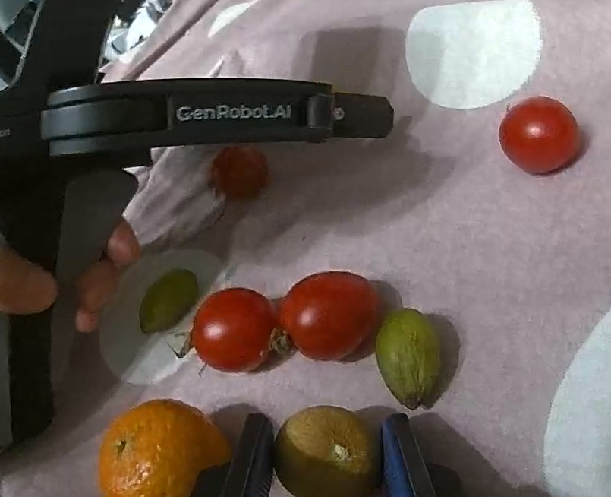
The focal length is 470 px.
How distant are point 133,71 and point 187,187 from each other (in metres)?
0.31

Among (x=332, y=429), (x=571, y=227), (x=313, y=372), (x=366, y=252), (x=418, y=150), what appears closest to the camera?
(x=332, y=429)

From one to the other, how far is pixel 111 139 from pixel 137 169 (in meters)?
0.14

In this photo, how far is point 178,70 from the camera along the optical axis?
1.340ft

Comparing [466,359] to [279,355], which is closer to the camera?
[466,359]

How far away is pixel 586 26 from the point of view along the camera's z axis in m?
0.16

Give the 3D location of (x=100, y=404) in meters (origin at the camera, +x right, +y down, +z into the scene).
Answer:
(-0.091, 0.066, 0.184)

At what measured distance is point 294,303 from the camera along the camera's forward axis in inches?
5.62

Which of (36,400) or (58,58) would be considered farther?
(36,400)

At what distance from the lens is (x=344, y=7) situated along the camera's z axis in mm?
316

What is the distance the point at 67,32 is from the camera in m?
0.11

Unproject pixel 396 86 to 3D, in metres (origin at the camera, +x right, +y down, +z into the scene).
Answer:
(0.044, -0.081, 0.221)

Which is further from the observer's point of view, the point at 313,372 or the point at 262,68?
the point at 262,68

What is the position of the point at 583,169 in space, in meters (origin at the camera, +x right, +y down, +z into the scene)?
(0.094, -0.030, 0.139)

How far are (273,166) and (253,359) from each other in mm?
117

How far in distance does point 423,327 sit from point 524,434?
0.133 ft

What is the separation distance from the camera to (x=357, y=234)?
0.18 meters

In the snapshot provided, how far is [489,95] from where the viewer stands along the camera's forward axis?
18.9cm

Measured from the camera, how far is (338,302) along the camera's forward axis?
0.14 meters

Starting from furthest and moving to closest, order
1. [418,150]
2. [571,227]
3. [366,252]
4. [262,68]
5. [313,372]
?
[262,68] > [418,150] > [366,252] > [313,372] > [571,227]

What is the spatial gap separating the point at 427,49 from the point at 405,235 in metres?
0.10

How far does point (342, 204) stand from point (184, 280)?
0.07 metres

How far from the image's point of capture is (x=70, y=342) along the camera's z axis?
15.9 cm
